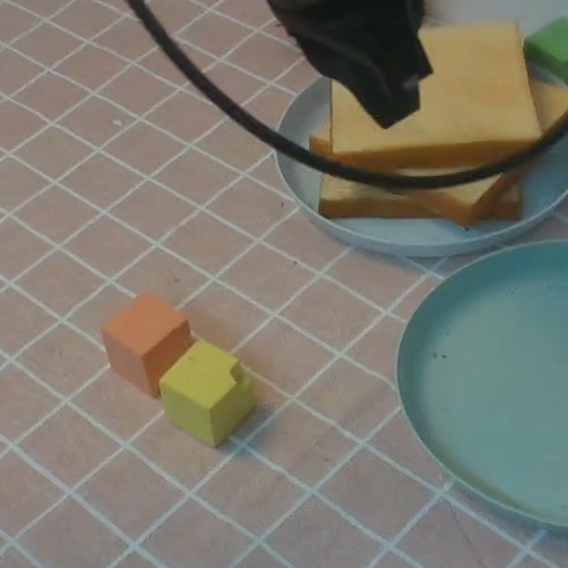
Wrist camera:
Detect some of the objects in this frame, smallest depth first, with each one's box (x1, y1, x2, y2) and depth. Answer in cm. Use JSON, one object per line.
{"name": "yellow block", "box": [160, 340, 255, 448], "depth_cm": 59.2}
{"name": "orange block", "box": [101, 292, 194, 397], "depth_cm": 61.9}
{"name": "bread slice", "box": [331, 22, 542, 169], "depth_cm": 70.3}

